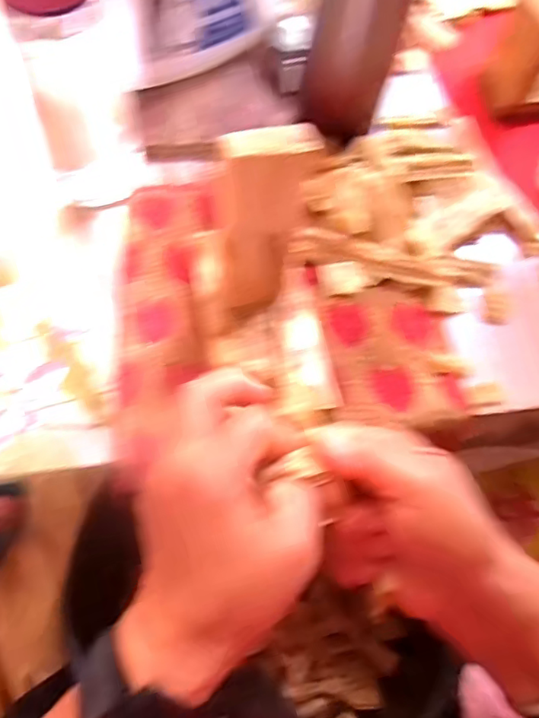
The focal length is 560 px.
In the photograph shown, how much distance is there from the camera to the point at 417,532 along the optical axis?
0.25 meters

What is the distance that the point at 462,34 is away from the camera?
53.6cm

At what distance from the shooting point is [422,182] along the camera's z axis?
45.1cm

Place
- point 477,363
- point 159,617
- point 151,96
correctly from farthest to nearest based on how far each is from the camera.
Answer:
1. point 151,96
2. point 477,363
3. point 159,617

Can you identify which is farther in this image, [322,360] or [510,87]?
[510,87]

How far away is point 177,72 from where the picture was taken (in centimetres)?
46.5

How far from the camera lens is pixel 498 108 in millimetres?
499

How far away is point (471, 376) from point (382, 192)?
14.7cm

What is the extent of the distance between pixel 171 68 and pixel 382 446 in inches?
14.26

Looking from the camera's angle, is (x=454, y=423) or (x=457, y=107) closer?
(x=454, y=423)

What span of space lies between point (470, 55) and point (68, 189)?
0.37 meters

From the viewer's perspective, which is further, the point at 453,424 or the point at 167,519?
the point at 453,424

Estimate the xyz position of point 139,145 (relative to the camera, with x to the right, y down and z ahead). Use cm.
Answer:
(-10.2, -16.5, 43.2)

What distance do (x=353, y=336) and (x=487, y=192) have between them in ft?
0.51

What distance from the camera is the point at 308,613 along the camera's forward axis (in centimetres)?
50.8

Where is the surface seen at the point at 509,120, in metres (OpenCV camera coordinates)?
(0.198, -0.198, 0.502)

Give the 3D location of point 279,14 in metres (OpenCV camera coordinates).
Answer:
(0.006, -0.285, 0.481)

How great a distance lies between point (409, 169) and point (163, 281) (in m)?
0.20

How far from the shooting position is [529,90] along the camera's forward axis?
18.85 inches

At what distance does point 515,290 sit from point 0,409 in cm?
36.6

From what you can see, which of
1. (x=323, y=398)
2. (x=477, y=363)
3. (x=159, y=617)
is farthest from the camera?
(x=477, y=363)

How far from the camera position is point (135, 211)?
16.63 inches

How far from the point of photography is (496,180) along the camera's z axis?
17.92 inches
